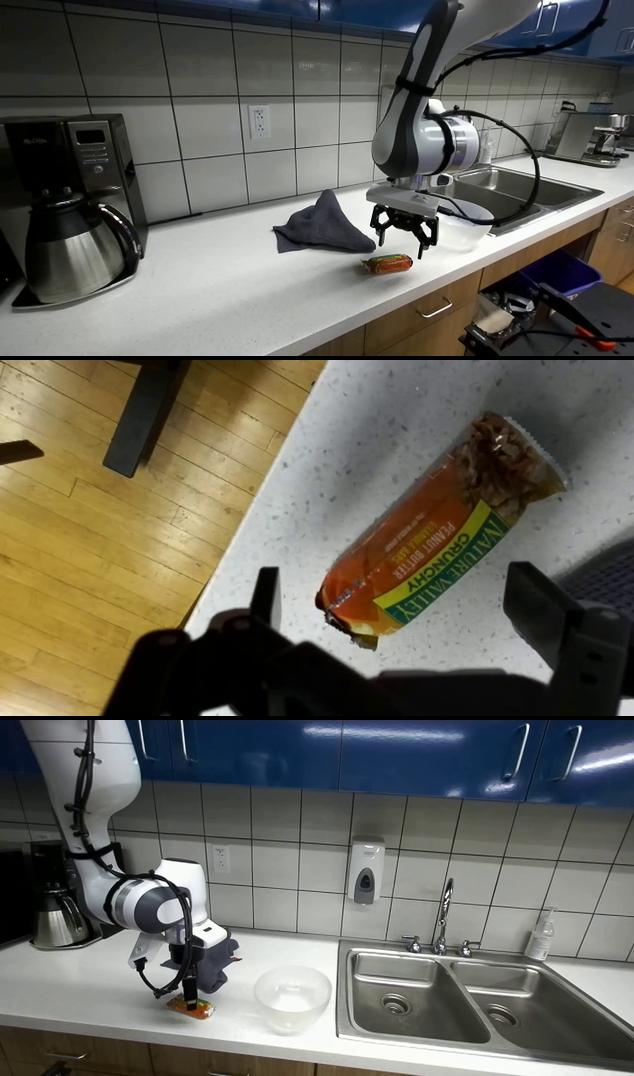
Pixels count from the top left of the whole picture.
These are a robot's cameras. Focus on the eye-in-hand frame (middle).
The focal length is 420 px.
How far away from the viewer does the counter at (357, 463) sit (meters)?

0.200

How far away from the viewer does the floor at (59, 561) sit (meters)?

1.101

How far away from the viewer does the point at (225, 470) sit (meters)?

1.043

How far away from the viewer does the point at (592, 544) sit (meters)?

0.208

